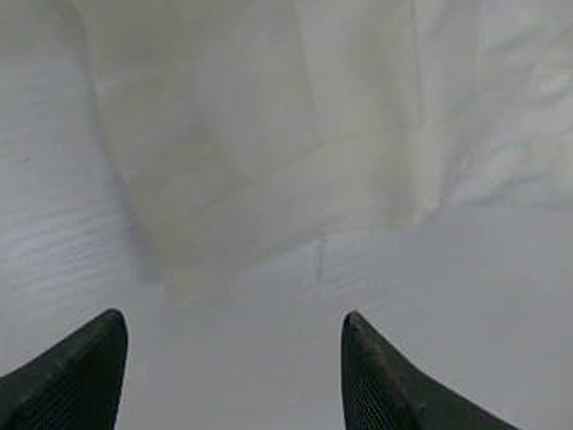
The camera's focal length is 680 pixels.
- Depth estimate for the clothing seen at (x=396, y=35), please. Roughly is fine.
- Around 24 centimetres.
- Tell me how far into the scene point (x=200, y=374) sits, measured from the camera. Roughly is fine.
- Around 27 centimetres.
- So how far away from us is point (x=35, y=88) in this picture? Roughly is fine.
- Around 20 centimetres.
